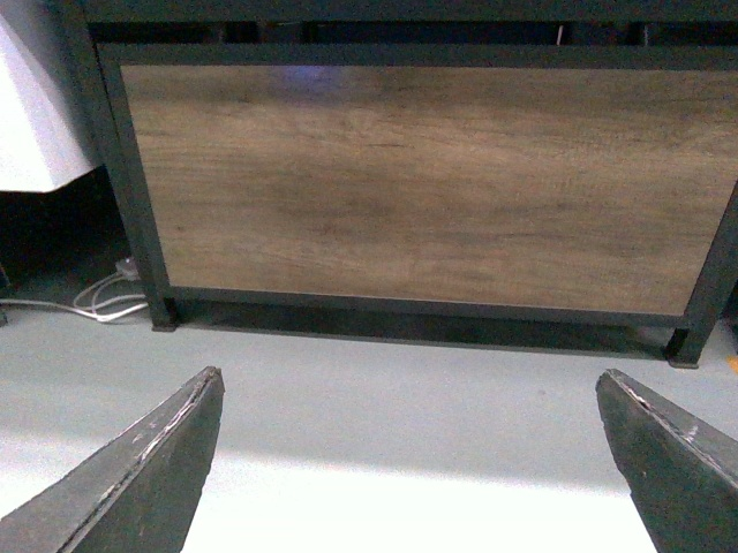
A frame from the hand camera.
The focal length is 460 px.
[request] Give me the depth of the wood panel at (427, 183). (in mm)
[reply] 704 mm
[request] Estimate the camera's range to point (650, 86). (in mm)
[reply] 606 mm
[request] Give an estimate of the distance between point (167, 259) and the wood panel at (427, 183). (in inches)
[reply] 19.1 in
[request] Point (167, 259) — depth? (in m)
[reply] 0.832 m
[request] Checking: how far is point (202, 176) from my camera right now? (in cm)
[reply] 73.8 cm
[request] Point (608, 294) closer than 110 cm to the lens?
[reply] yes
